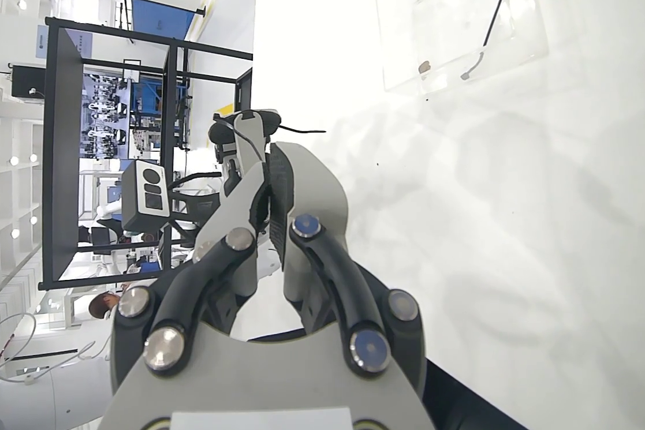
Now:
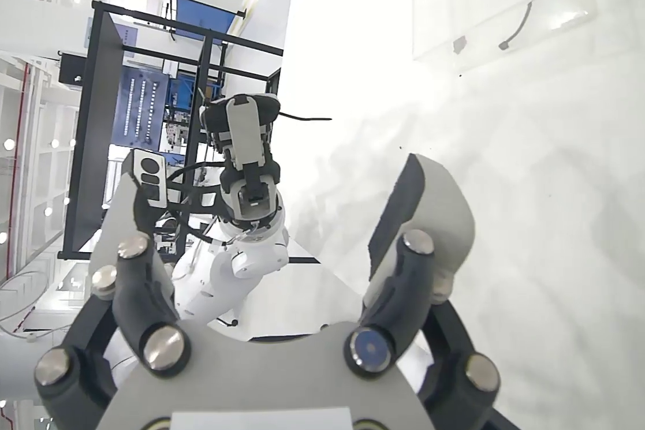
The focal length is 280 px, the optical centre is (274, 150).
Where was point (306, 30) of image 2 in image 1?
[275, 41]
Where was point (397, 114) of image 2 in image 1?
[371, 132]
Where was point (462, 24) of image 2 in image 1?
[426, 49]
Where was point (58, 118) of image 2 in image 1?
[15, 133]
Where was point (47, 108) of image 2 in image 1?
[1, 124]
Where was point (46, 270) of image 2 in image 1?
[21, 294]
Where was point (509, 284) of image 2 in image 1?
[480, 288]
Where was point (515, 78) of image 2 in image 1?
[475, 106]
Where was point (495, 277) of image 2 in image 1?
[468, 282]
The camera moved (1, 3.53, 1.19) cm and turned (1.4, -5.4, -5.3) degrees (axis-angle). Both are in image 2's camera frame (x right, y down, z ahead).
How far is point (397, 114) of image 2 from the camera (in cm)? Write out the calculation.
Match in image 1: (371, 132)
Lens distortion: small
Without the rotation = (371, 132) rotated by (-1.4, 5.4, 5.3) degrees = (403, 149)
Disparity in y = 149 - 114 = 35 px
Pixels from centre = 149 - 150 = -1 px
Depth = (focal length * move down - pixels from centre * move ahead) / disparity = (280 * 3.53 - (-1) * 1.19) / 35 = (988.4 - (-1.19)) / 35 = 989.59 / 35 = 28.3 cm
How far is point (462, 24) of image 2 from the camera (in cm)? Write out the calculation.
Match in image 1: (426, 49)
Lens distortion: too large to triangulate
Estimated depth ≈ 21.3 cm
